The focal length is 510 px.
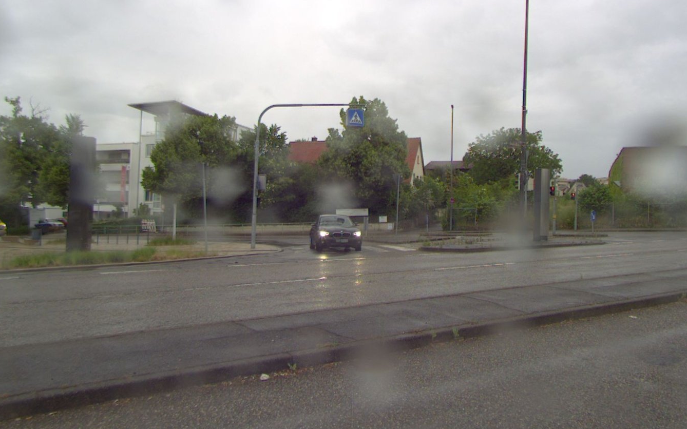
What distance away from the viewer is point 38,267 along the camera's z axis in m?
11.4

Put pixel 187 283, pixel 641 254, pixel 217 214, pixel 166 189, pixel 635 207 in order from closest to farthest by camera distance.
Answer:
pixel 187 283 → pixel 641 254 → pixel 166 189 → pixel 635 207 → pixel 217 214

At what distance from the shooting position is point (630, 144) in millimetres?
74031

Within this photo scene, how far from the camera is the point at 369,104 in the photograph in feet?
145

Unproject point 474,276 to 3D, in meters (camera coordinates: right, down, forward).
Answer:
(2.61, 1.19, 10.29)

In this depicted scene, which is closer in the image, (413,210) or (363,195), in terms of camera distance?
(363,195)

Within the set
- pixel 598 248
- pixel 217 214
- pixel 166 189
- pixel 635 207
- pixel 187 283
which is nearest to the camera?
pixel 187 283

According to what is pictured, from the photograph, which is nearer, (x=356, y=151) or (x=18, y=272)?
(x=18, y=272)

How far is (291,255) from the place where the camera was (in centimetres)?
1489

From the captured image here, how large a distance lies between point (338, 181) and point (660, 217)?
25.4 metres

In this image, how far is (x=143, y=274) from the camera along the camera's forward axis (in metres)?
10.2

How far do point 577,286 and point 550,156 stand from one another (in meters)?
77.6

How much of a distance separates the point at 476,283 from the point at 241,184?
40230 millimetres

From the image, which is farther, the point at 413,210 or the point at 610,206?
the point at 413,210

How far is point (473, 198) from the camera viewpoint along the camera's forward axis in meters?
43.4

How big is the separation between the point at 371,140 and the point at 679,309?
37.3 metres

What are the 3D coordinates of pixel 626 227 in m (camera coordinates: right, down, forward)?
(18.19, 0.75, 33.58)

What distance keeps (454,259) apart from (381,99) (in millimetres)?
32392

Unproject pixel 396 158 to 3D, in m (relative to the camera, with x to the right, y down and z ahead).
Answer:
(4.43, -4.57, 43.10)

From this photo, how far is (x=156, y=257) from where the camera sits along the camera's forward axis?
13855 mm

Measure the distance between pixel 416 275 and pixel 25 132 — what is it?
58548 mm

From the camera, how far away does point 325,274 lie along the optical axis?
10.4 meters

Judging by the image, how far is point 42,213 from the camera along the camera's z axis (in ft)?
210
